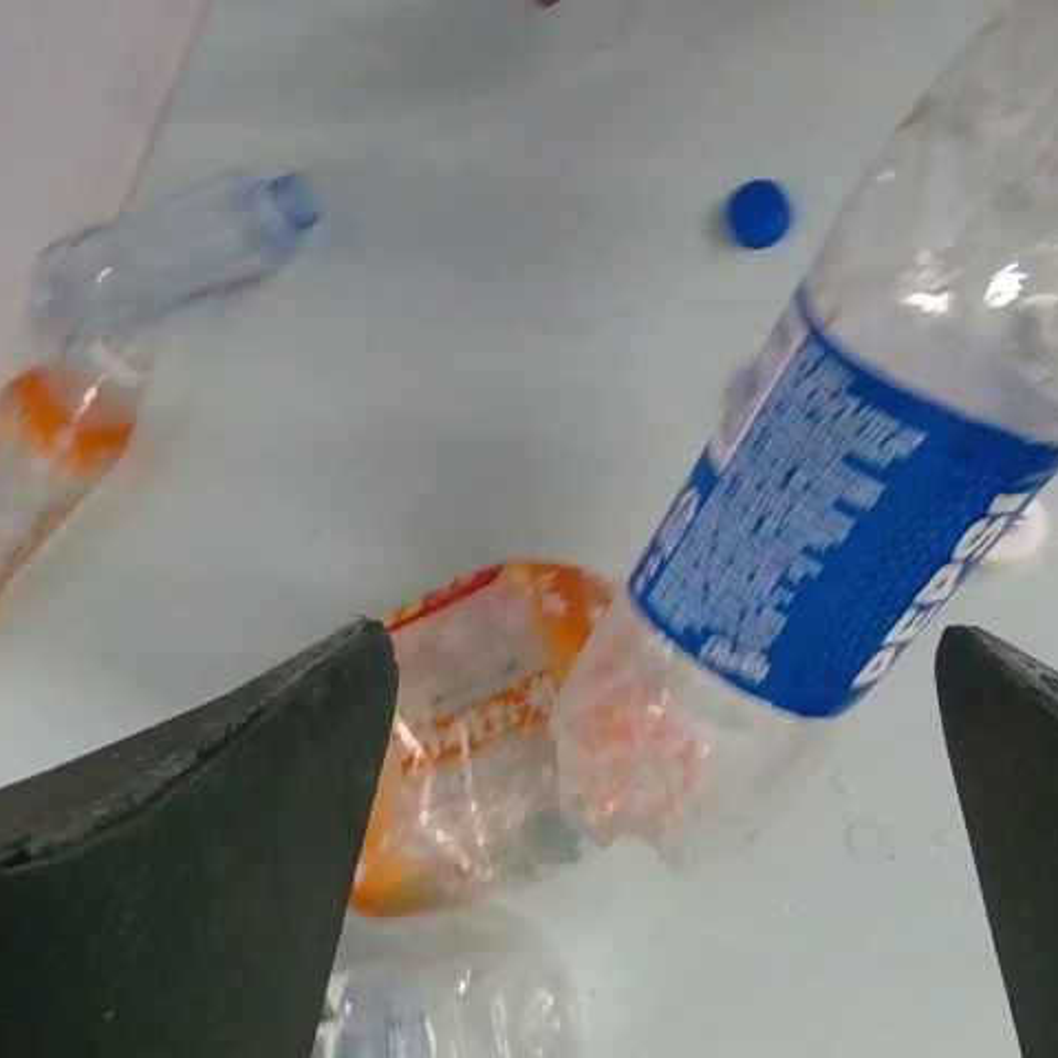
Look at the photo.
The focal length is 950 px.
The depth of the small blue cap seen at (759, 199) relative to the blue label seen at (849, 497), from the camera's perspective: farther.
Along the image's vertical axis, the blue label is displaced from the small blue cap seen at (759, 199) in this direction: down.
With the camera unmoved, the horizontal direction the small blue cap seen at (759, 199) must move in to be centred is left.
